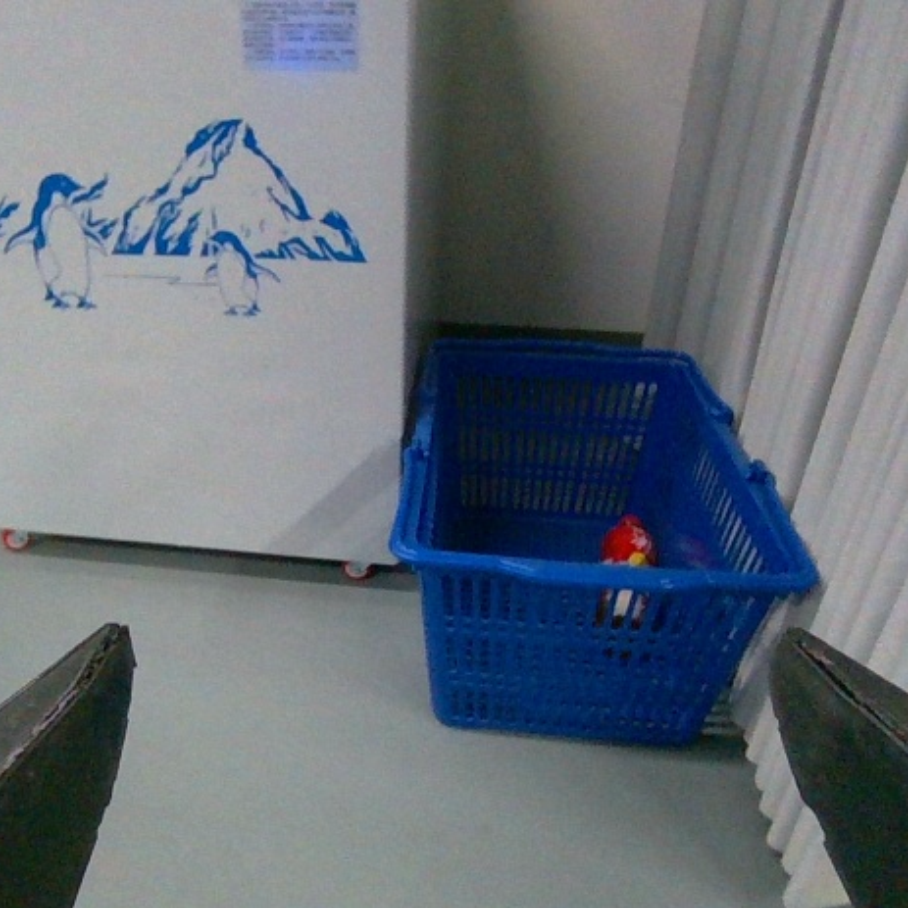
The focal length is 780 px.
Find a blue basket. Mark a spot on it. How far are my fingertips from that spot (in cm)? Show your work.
Where the fingertips would meet: at (442, 655), depth ≈ 10.0 cm
Blue basket: at (544, 442), depth ≈ 99.5 cm
Forward = object depth − fingertip depth = 99.5 − 10.0 = 89.5 cm
Right of the fingertips ≈ 20.0 cm
Down from the fingertips ≈ -7.1 cm
Straight-line distance = √(forward² + right² + down²) = √(89.5² + 20.0² + (-7.1)²) = 92.0 cm
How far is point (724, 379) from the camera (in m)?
0.806
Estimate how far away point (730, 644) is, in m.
0.666
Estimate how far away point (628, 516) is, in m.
0.958
